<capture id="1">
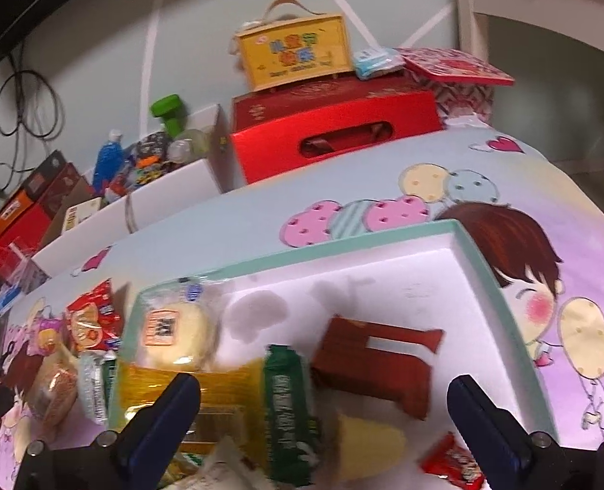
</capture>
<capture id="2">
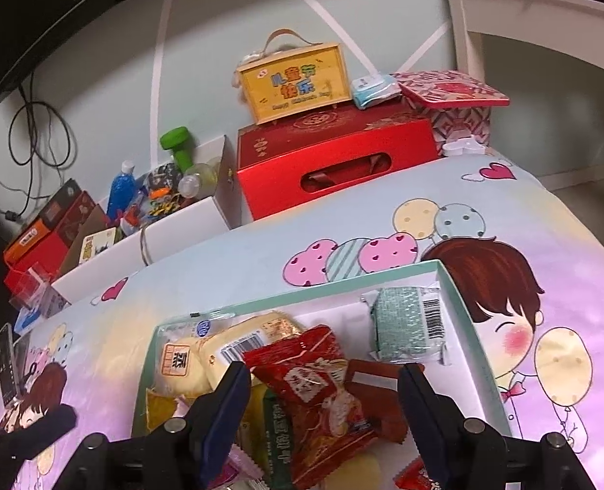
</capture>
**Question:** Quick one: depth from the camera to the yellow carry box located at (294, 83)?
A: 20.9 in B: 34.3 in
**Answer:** A: 20.9 in

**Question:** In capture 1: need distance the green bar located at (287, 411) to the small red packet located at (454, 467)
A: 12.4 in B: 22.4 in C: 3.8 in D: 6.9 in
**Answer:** C: 3.8 in

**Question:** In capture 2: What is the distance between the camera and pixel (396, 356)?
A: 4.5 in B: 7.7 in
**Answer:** B: 7.7 in

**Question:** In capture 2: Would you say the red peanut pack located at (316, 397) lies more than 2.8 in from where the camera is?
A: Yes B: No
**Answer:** A: Yes

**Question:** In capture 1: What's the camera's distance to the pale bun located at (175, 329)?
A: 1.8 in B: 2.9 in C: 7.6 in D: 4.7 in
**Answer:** C: 7.6 in

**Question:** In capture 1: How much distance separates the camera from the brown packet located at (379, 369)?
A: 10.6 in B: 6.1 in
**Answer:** B: 6.1 in

